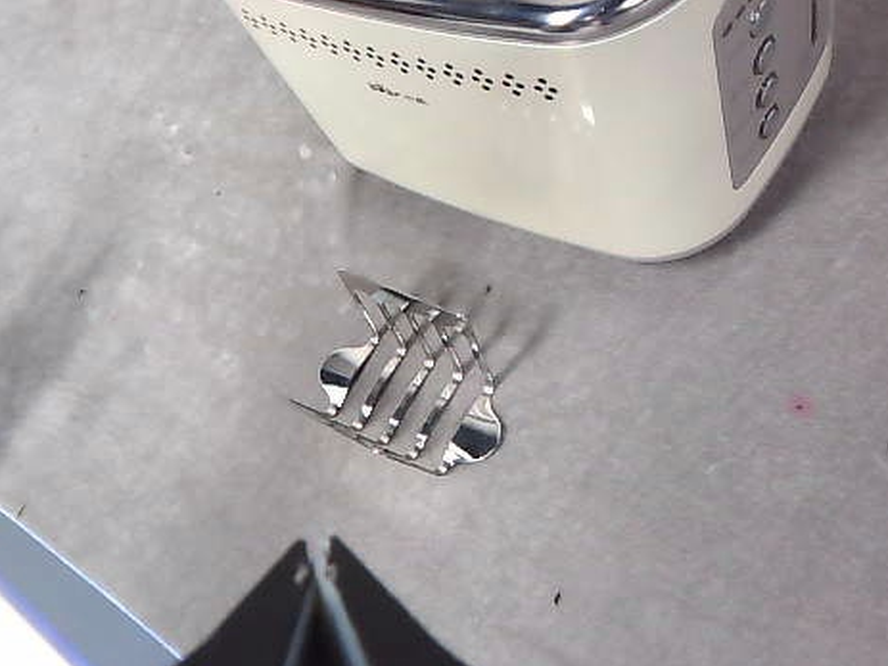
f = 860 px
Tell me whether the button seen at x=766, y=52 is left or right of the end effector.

Right.

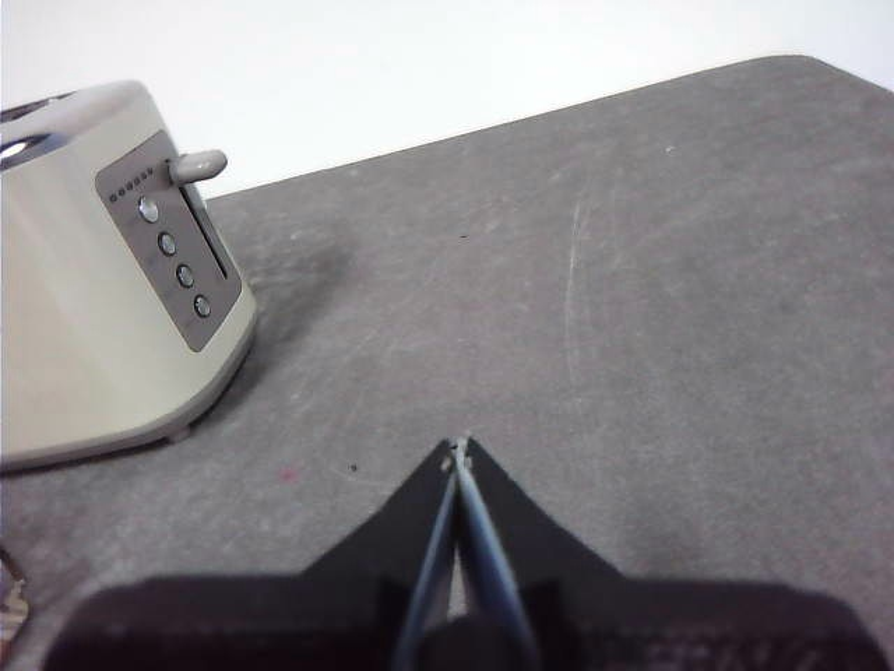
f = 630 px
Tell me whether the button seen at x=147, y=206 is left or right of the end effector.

Left.

